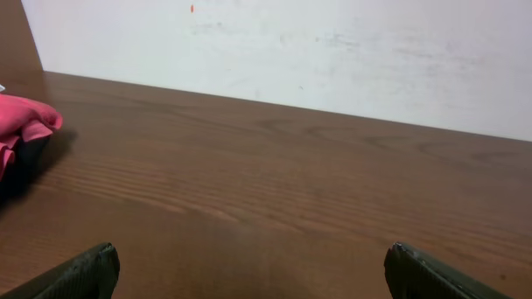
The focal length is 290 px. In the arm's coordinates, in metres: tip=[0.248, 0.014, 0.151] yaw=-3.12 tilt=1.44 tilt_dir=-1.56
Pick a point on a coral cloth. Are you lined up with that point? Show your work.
Coral cloth: pixel (10, 117)
Going straight down, the gripper lands: below the image
Gap right in the image ≈ -0.261 m
Gap up in the image ≈ 0.223 m
Image right, in the arm's axes = (cos(yaw), sin(yaw)) = (cos(-3.12), sin(-3.12)) = (-1.000, -0.022)
Image up, in the arm's axes = (-sin(yaw), cos(yaw)) = (0.022, -1.000)
Move = gap right × image right + gap up × image up = -0.261 × (-1.000, -0.022) + 0.223 × (0.022, -1.000) = (0.266, -0.217) m
Target = tip + move = (0.248, 0.014) + (0.266, -0.217) = (0.514, -0.203) m
Distance to move = √(0.266² + (-0.217)²) = 0.343 m
Lined up (within 0.02 m)? 0.343 ≥ 0.02, so no
